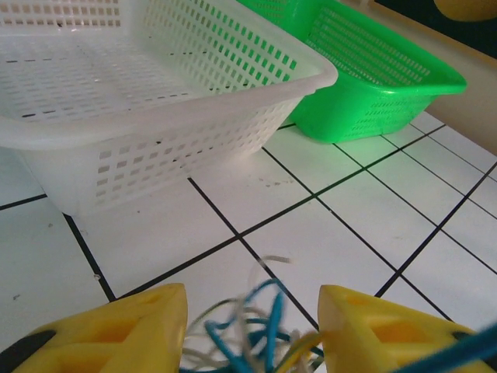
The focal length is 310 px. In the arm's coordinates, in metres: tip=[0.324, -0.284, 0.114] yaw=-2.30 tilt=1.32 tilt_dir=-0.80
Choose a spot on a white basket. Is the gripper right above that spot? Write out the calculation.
White basket: at (137, 112)
Spot straight below the gripper: below the image
Offset right in the image: about -0.056 m
Offset up in the image: about 0.082 m
Image right, in the arm's axes = (cos(yaw), sin(yaw)) = (cos(-2.30), sin(-2.30)) = (-0.666, -0.746)
Image up, in the arm's axes = (-sin(yaw), cos(yaw)) = (0.746, -0.666)
Move = offset right * image right + offset up * image up = -0.056 * (-0.666, -0.746) + 0.082 * (0.746, -0.666) = (0.098, -0.013) m
Goal = tip + move = (0.324, -0.284) + (0.098, -0.013) = (0.422, -0.297) m
Length of the move = sqrt(0.098^2 + (-0.013)^2) = 0.099 m
Lined up (within 0.02 m)? 0.099 >= 0.02, so no
